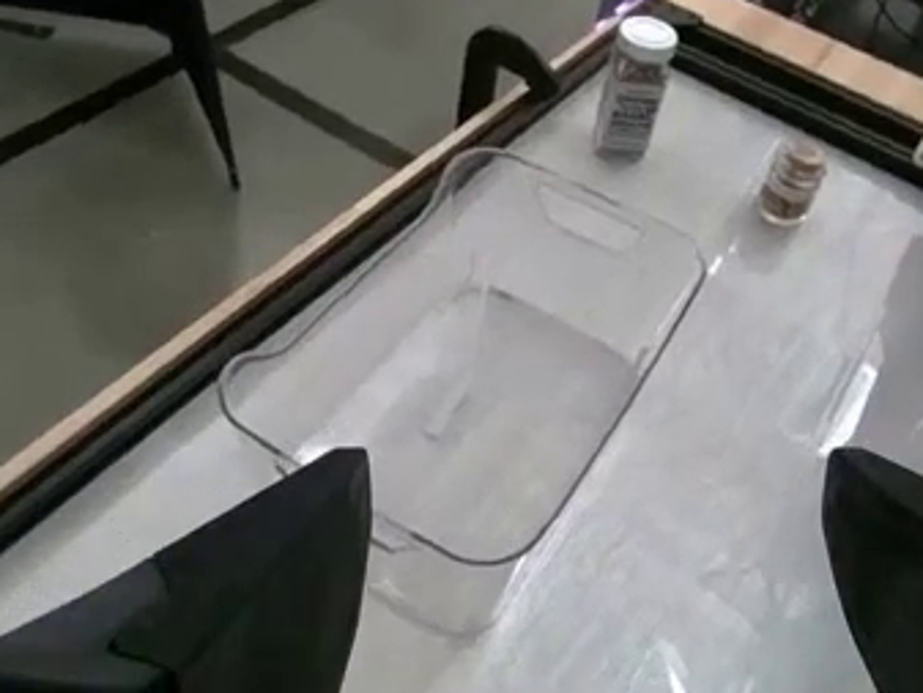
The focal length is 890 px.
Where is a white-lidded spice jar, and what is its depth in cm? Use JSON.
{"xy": [639, 69], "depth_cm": 67.6}
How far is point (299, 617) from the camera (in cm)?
8.2
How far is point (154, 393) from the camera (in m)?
0.53
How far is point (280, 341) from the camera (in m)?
0.57
